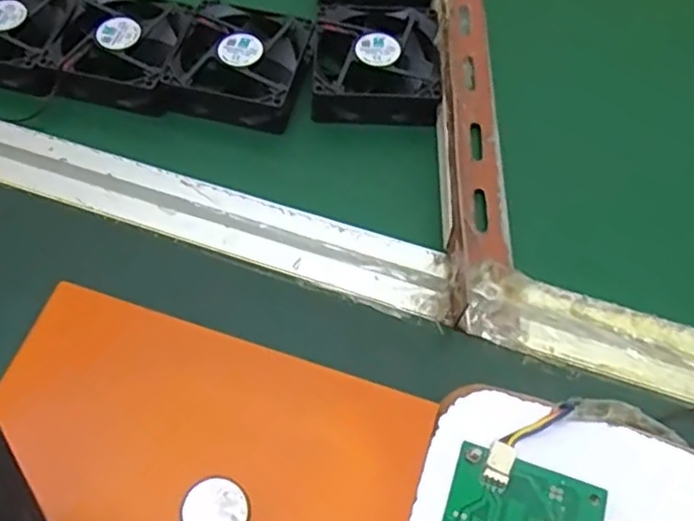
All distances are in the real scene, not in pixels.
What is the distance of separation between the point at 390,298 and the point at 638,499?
0.150 metres

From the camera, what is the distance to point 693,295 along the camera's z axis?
0.517 metres

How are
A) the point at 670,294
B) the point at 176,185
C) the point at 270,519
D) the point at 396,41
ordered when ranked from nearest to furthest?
1. the point at 270,519
2. the point at 176,185
3. the point at 396,41
4. the point at 670,294

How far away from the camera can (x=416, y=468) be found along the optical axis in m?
0.299

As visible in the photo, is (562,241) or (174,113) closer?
(174,113)

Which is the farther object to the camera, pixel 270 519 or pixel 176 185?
pixel 176 185

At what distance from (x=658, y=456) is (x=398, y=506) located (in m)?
0.122

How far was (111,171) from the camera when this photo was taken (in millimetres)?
395

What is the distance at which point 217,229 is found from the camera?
1.246ft

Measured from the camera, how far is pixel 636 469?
0.307 m

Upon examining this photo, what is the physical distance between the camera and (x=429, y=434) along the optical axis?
0.308 meters

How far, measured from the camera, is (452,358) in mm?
349

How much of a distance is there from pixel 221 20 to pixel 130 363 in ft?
0.811

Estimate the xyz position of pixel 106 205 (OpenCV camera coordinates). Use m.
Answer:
(-0.144, -0.033, 0.386)

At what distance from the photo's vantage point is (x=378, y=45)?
0.431 meters

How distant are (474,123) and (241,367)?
222mm

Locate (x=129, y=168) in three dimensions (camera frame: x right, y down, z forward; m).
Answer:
(-0.134, -0.056, 0.399)

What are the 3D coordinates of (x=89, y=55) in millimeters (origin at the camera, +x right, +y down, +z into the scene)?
(-166, -131, 417)

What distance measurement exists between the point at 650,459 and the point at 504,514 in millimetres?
74

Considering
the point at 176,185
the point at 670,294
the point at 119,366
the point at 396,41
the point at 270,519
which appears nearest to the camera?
the point at 270,519

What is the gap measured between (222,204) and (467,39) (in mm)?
211

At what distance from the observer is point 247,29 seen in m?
0.436
